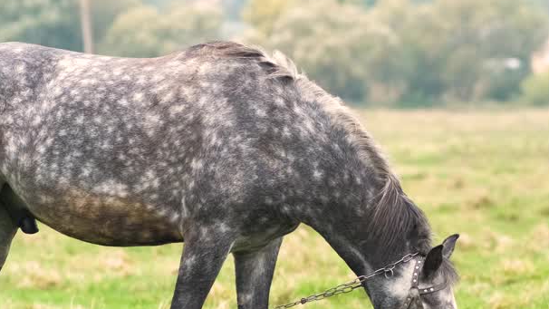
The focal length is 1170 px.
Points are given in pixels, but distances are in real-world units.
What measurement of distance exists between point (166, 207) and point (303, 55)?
62.3 m

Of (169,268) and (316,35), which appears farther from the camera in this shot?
(316,35)

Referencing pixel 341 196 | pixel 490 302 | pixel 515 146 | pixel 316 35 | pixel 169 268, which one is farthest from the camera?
pixel 316 35

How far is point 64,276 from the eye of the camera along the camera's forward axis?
47.6ft

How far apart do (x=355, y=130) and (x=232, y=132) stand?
804 mm

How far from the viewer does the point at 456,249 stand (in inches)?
627

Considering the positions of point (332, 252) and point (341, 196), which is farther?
point (332, 252)

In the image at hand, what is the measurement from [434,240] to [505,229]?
1083 centimetres

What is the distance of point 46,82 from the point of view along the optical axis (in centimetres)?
807

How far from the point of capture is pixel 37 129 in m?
7.90

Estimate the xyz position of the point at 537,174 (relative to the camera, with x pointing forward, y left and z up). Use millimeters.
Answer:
(26795, -6096, -460)

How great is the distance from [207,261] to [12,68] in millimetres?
2050

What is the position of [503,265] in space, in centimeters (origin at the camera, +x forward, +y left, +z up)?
(1427, -282, -136)

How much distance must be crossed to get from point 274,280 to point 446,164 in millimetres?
16885

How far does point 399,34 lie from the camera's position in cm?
7908

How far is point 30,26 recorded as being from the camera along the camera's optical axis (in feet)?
220

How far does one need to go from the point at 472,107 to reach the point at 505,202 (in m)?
52.9

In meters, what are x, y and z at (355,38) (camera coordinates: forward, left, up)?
(71.49, -4.98, 7.11)

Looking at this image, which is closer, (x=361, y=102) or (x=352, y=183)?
(x=352, y=183)

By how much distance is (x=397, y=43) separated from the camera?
7482 cm

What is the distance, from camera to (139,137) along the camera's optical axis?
7.66m

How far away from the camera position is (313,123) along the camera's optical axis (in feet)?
24.7

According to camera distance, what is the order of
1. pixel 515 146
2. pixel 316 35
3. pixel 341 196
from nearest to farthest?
1. pixel 341 196
2. pixel 515 146
3. pixel 316 35
